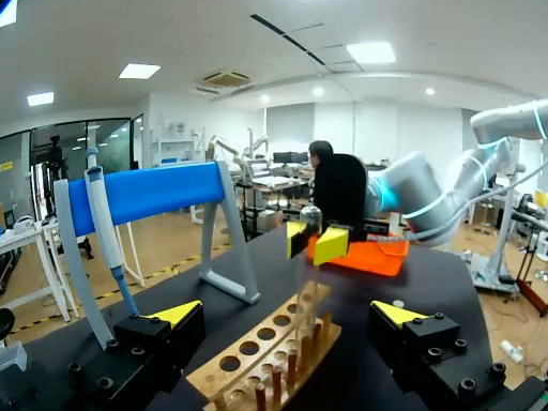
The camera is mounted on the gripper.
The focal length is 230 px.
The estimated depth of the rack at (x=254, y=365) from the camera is 0.19m.
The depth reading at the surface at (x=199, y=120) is 4.89m.
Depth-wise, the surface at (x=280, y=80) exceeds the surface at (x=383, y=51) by 1.77m.
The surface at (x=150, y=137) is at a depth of 4.07m.
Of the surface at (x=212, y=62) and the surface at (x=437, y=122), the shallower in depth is the surface at (x=212, y=62).
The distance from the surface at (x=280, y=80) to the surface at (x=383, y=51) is 2.24m.
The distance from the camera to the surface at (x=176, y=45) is 2.26m.
